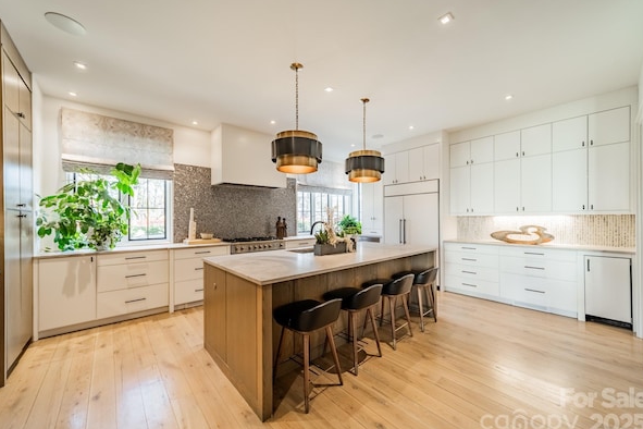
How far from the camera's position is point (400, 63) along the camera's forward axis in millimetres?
2641

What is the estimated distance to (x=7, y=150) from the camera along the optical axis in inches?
87.1

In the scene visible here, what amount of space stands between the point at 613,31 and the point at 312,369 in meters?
3.79

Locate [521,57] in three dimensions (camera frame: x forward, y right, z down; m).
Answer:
(2.55, 1.92, -1.51)

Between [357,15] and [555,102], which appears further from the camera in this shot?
[555,102]

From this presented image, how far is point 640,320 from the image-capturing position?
285cm

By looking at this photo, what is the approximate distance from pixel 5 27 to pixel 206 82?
149cm

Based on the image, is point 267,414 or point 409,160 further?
point 409,160

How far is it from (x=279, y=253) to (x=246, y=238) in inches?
77.9

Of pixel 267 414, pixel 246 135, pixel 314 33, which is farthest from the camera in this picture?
pixel 246 135

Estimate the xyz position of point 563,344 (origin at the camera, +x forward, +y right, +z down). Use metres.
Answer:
(2.69, 2.51, 1.35)

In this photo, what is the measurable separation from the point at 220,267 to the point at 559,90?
4.37 meters

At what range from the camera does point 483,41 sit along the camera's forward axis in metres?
2.32

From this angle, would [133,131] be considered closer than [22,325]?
No

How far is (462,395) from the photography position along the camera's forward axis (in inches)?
75.4

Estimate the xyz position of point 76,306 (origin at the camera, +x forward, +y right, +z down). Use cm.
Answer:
(304, -281, 106)

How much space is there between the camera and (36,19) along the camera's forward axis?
2.09m

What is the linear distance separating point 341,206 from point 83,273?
5.22 m

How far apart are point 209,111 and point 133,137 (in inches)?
46.8

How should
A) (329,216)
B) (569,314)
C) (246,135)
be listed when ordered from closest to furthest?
(329,216) < (569,314) < (246,135)

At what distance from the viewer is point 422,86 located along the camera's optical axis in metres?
3.12

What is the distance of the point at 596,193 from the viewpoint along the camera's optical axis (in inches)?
132

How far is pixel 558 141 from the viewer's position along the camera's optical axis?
3.67 m
